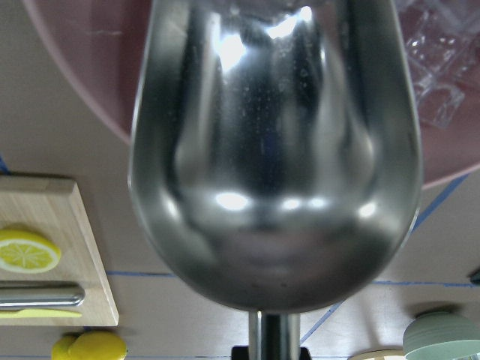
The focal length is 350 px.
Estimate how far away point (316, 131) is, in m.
0.10
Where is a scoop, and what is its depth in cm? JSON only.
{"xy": [275, 179], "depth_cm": 10.2}
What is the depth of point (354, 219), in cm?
10.2
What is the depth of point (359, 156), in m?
0.10
